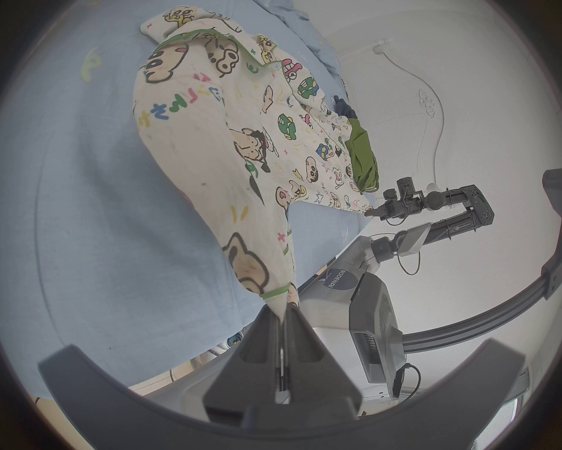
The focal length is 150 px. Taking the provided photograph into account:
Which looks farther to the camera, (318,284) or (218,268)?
(318,284)

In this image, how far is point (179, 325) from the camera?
9.5cm

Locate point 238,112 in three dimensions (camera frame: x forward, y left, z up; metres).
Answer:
(0.124, 0.040, 0.108)

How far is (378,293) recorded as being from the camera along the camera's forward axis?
8.94 inches

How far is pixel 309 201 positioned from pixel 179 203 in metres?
0.19

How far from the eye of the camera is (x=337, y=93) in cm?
63.7

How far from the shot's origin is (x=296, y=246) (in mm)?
221

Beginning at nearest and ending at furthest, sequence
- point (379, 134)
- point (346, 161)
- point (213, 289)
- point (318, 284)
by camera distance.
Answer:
point (213, 289) < point (318, 284) < point (346, 161) < point (379, 134)

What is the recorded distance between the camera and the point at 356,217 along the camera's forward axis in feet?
1.71

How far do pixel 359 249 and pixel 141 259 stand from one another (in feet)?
1.74

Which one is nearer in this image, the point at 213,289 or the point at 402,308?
the point at 213,289

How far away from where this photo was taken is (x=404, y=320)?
85.3cm

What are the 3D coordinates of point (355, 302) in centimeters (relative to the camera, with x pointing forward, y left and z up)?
(20.6, -11.6, -11.9)

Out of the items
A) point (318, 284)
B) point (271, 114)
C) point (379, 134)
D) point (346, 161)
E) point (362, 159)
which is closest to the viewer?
point (271, 114)

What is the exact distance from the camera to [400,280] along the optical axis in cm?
86.9

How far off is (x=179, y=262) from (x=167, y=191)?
0.06 m

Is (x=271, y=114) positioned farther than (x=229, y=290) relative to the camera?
Yes

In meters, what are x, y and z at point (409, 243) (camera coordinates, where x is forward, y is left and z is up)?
(0.386, -0.402, -0.057)

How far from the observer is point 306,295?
9.05 inches

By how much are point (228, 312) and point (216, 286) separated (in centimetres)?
3.0

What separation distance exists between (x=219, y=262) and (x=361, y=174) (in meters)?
0.61

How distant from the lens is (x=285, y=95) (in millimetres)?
212

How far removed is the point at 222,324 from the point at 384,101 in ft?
4.60
